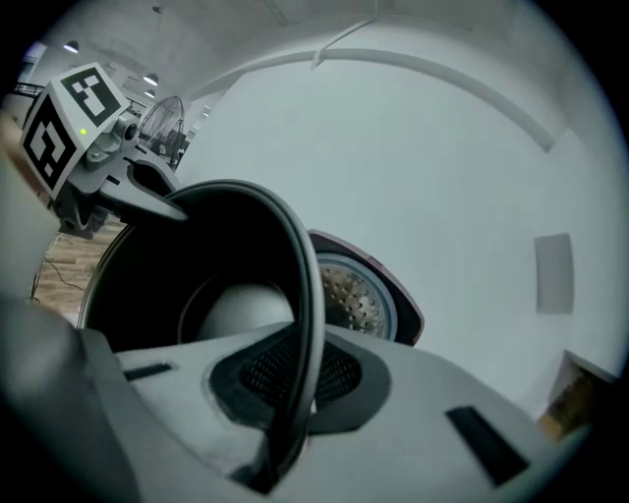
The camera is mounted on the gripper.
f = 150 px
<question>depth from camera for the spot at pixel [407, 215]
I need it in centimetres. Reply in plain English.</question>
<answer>The spot at pixel [407, 215] has a depth from the camera of 35.3 cm.</answer>
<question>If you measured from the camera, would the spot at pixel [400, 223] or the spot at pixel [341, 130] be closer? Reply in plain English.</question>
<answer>Comparing how far the spot at pixel [400, 223] and the spot at pixel [341, 130] are from the camera, the nearer is the spot at pixel [400, 223].</answer>
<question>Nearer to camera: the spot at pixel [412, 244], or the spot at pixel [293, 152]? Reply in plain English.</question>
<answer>Of the spot at pixel [412, 244] and the spot at pixel [293, 152], the lower depth value goes to the spot at pixel [412, 244].</answer>
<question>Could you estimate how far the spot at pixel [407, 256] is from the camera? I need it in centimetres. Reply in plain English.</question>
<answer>The spot at pixel [407, 256] appears at a camera distance of 34.8 cm.</answer>
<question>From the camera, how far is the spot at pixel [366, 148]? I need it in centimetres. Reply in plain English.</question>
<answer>The picture puts the spot at pixel [366, 148] at a depth of 40.4 cm.</answer>
